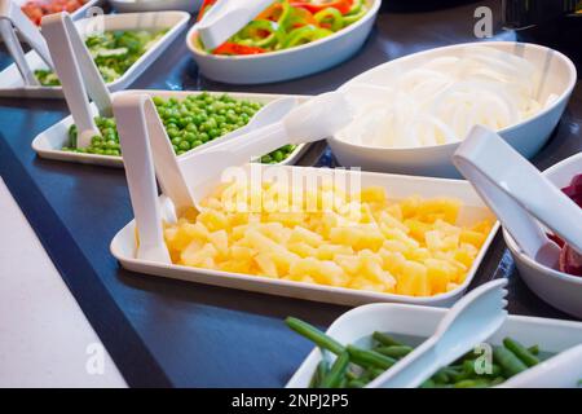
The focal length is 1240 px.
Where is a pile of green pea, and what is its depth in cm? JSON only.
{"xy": [184, 126], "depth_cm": 133.0}
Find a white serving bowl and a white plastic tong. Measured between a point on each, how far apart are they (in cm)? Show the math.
White serving bowl: at (442, 153), depth ≈ 111.0 cm
White plastic tong: at (202, 162), depth ≈ 114.8 cm
Gap in the image plane ≈ 21.8 cm
Depth gap = 114.8 - 111.0 = 3.8 cm
Total distance = √(gap in the image plane² + depth gap²) = √(21.8² + 3.8²) = 22.1 cm
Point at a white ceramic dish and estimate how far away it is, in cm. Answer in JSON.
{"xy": [323, 291], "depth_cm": 98.9}
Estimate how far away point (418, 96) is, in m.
1.193
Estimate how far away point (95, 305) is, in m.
1.086
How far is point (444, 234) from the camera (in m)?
1.035
